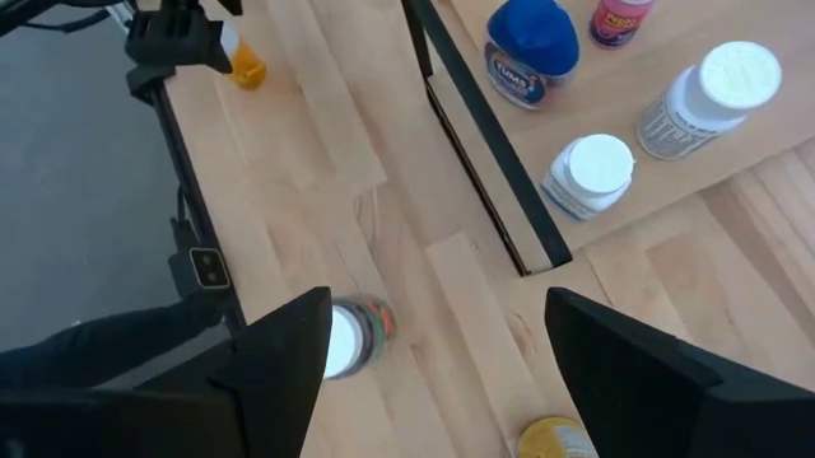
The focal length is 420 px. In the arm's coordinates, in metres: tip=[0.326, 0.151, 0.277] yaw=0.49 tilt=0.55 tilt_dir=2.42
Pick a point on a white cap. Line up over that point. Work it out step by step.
White cap: pixel (740, 68)
Where the gripper would land: (480, 297)
Gap right in the image ≈ 0.162 m
Gap up in the image ≈ 0.136 m
Image right, in the arm's axes = (cos(yaw), sin(yaw)) = (cos(0.49), sin(0.49)) = (0.882, 0.471)
Image up, in the arm's axes = (-sin(yaw), cos(yaw)) = (-0.471, 0.882)
Move = gap right × image right + gap up × image up = 0.162 × (0.882, 0.471) + 0.136 × (-0.471, 0.882) = (0.079, 0.196) m
Target = tip + move = (0.326, 0.151) + (0.079, 0.196) = (0.405, 0.347) m
Length of the move = √(0.079² + 0.196²) = 0.211 m
Already lined up (within 0.02 m)? 0.211 ≥ 0.02, so no
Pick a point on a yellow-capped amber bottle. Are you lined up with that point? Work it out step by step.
Yellow-capped amber bottle: pixel (247, 75)
Where the gripper would land: (480, 297)
Gap right in the image ≈ -0.238 m
Gap up in the image ≈ 0.236 m
Image right, in the arm's axes = (cos(yaw), sin(yaw)) = (cos(0.49), sin(0.49)) = (0.882, 0.471)
Image up, in the arm's axes = (-sin(yaw), cos(yaw)) = (-0.471, 0.882)
Move = gap right × image right + gap up × image up = -0.238 × (0.882, 0.471) + 0.236 × (-0.471, 0.882) = (-0.321, 0.096) m
Target = tip + move = (0.326, 0.151) + (-0.321, 0.096) = (0.005, 0.247) m
Length of the move = √((-0.321)² + 0.096²) = 0.335 m
Lined up (within 0.02 m)? 0.335 ≥ 0.02, so no
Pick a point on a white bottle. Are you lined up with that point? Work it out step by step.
White bottle: pixel (722, 88)
Where the gripper would land: (480, 297)
Gap right in the image ≈ 0.151 m
Gap up in the image ≈ 0.124 m
Image right, in the arm's axes = (cos(yaw), sin(yaw)) = (cos(0.49), sin(0.49)) = (0.882, 0.471)
Image up, in the arm's axes = (-sin(yaw), cos(yaw)) = (-0.471, 0.882)
Move = gap right × image right + gap up × image up = 0.151 × (0.882, 0.471) + 0.124 × (-0.471, 0.882) = (0.075, 0.180) m
Target = tip + move = (0.326, 0.151) + (0.075, 0.180) = (0.401, 0.331) m
Length of the move = √(0.075² + 0.180²) = 0.195 m
Lined up (within 0.02 m)? 0.195 ≥ 0.02, so no
